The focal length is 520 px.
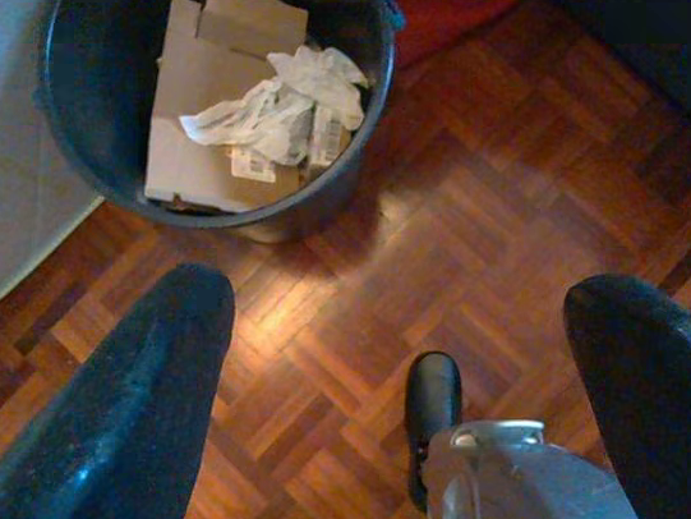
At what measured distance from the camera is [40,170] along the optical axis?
0.551 meters

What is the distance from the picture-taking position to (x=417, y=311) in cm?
65.9

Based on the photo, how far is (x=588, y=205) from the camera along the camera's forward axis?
2.180 ft

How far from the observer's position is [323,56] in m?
0.522

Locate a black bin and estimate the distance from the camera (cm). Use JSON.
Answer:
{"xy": [93, 104], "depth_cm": 46.3}

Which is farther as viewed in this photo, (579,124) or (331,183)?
(579,124)

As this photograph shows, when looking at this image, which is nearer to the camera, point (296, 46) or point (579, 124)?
point (296, 46)

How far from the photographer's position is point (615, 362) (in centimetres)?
8.3

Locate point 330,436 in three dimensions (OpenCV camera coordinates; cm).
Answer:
(-2.0, 22.2, 64.1)

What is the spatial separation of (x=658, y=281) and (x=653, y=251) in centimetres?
4.0

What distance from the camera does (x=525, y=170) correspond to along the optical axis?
675mm

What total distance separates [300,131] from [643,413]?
502 mm

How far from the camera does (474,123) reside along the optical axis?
686 millimetres

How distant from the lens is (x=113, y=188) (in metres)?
0.426

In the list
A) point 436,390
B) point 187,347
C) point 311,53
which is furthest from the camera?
point 436,390

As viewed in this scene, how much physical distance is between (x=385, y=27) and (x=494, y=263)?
0.346 m

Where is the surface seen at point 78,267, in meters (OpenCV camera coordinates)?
(-0.349, 0.011, 0.677)
